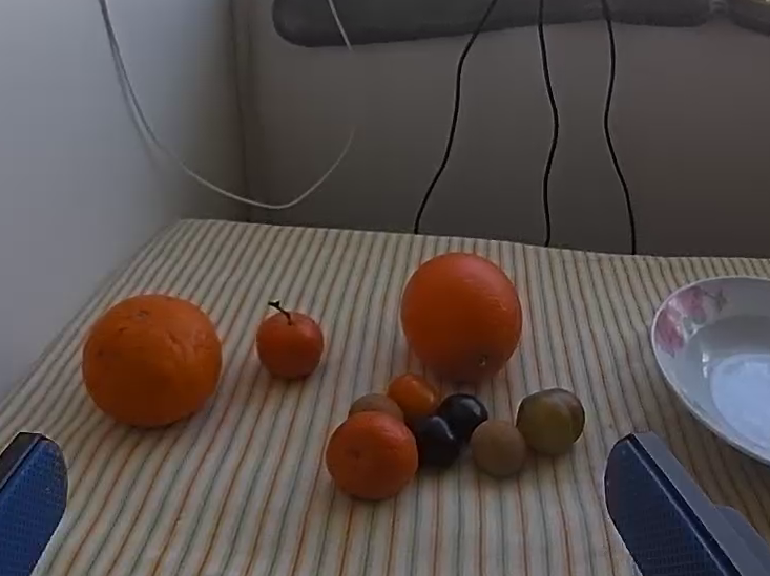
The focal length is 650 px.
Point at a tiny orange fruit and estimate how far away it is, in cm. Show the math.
Position in the image: (369, 450)
Endpoints: (342, 421), (399, 490)
Size in the image = sqrt((399 - 342)^2 + (490 - 421)^2) = 89 px
Physical size ≈ 3.9 cm
Distance = focal length * physical size / size in the image = 650 * 3.9 / 89 = 28.5 cm
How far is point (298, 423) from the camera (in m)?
0.32
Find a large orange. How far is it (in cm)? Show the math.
Position in the image: (152, 350)
Endpoints: (151, 295), (151, 426)
Size in the image = 426 - 295 = 131 px
Physical size ≈ 6.6 cm
Distance = focal length * physical size / size in the image = 650 * 6.6 / 131 = 32.7 cm
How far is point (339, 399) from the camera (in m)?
0.34
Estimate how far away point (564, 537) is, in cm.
24.2
